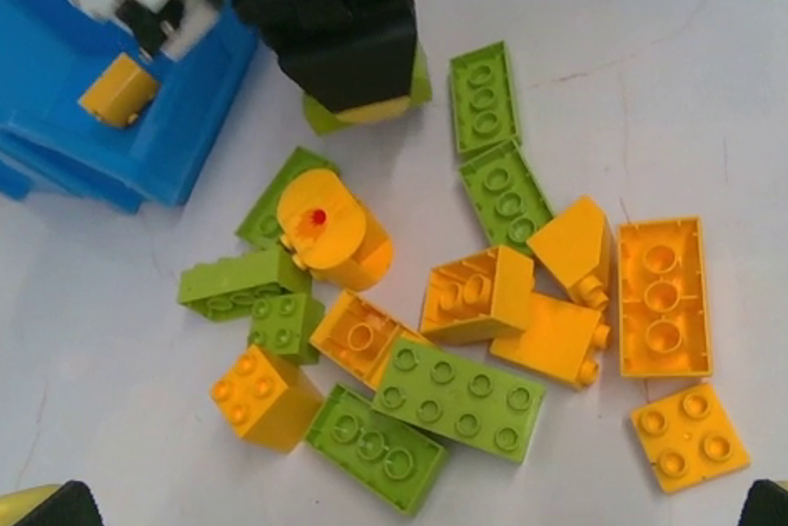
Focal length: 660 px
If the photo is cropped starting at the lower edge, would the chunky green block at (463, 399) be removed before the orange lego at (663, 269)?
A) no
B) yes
B
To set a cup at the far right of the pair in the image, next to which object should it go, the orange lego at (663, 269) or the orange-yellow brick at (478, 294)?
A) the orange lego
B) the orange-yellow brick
A
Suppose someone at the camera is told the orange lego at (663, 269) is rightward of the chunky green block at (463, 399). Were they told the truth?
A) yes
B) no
A
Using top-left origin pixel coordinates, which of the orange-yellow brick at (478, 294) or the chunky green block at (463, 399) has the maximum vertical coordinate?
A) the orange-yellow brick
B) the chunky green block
B
